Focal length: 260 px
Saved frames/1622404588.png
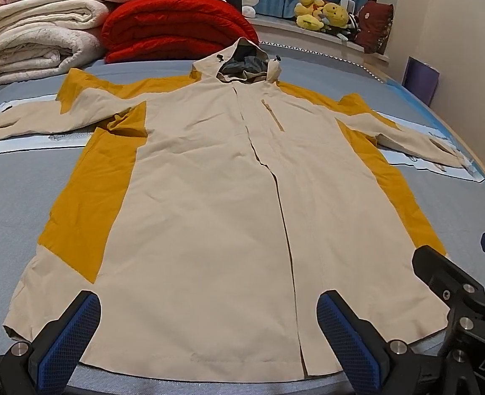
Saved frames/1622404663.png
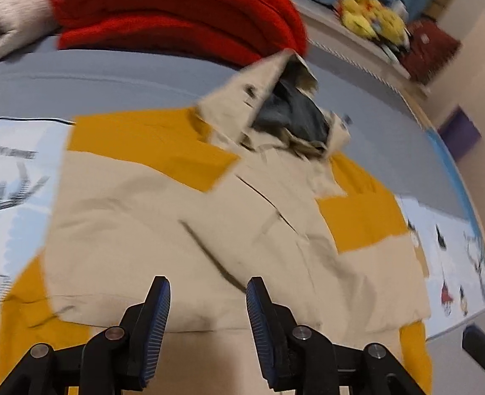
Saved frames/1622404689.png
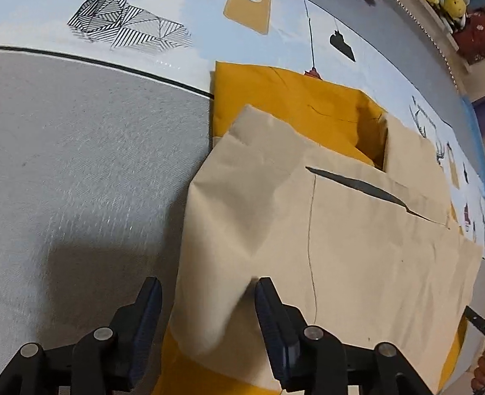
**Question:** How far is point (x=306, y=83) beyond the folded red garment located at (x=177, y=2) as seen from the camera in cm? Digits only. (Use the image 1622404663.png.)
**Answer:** 15.0

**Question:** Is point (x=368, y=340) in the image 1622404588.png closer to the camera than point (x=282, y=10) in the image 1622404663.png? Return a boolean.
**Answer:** true

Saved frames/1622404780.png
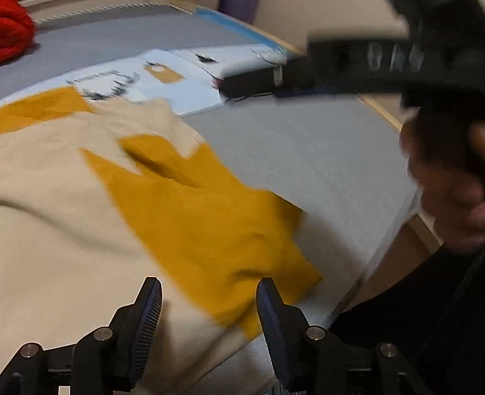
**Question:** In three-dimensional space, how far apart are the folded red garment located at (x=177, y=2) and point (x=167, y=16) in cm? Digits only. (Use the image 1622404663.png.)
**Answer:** 3.9

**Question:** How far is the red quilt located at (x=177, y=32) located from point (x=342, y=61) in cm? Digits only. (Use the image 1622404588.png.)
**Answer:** 104.3

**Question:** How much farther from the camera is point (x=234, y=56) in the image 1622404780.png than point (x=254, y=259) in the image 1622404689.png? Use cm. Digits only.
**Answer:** 59.4

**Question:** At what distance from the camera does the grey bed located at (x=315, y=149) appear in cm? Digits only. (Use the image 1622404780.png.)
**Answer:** 49.8

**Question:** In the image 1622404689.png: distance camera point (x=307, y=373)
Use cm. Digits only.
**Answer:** 6.4

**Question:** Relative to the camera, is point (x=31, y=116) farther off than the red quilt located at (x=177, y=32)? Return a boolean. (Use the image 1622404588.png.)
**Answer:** false

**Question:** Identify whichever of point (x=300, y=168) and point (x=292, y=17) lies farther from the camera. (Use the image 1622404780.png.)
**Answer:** point (x=292, y=17)

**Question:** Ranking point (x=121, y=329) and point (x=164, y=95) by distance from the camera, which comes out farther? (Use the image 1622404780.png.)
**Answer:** point (x=164, y=95)

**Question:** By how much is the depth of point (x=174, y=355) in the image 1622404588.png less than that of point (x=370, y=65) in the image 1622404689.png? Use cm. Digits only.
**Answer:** 17.4

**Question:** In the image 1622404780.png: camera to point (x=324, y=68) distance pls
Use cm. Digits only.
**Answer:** 8.2

